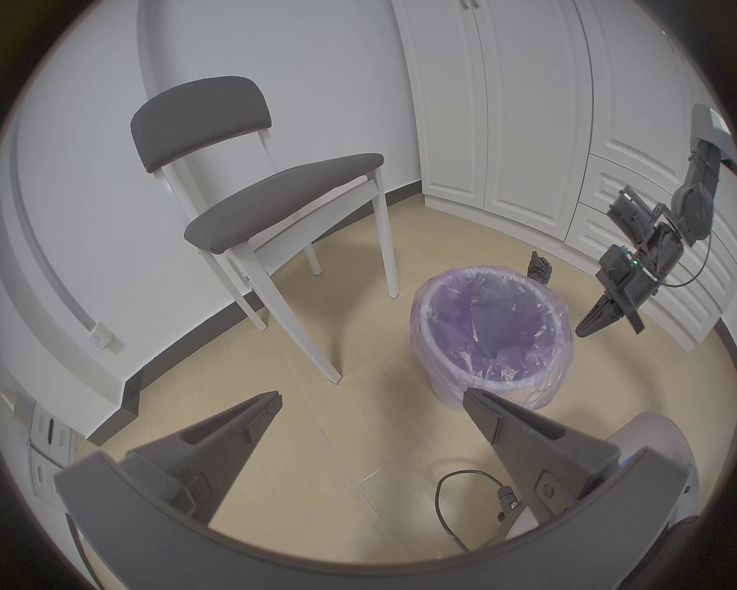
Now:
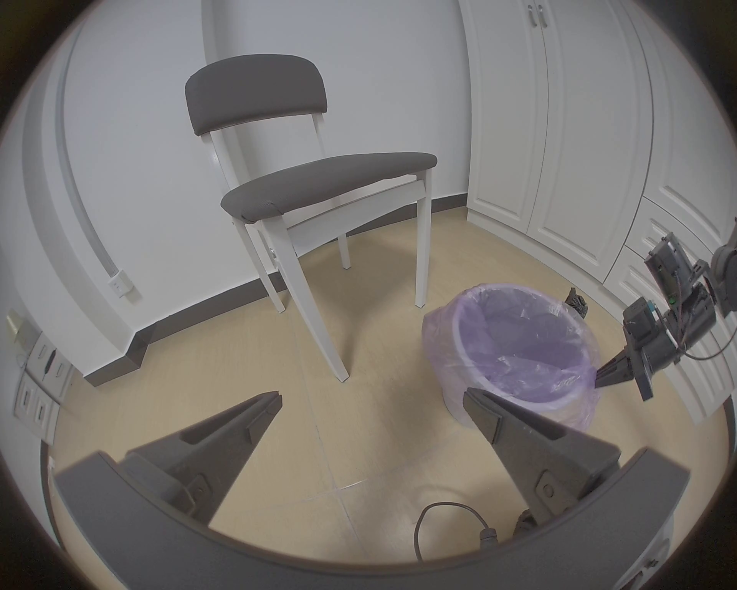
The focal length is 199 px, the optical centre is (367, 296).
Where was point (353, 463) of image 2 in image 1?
[365, 456]
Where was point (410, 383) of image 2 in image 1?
[400, 370]
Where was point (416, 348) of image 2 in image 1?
[398, 336]
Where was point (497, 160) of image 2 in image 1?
[444, 144]
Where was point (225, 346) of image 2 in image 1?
[216, 375]
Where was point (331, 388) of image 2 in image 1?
[327, 392]
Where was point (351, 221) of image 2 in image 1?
[313, 231]
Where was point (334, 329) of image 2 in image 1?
[318, 336]
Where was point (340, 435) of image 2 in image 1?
[346, 433]
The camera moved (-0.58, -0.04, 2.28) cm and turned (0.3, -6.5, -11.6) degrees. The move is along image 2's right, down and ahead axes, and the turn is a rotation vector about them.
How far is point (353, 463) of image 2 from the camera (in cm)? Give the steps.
In image 1: (365, 456)
Lens distortion: too large to triangulate
Depth by eye ≈ 33.5 cm
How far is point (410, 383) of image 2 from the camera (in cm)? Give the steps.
In image 1: (400, 370)
Lens distortion: small
Without the rotation = (400, 370) rotated by (-0.3, 6.5, 11.6) degrees = (407, 380)
Parallax in x = 407 - 410 = -3 px, too small to triangulate
Depth by eye ≈ 45.2 cm
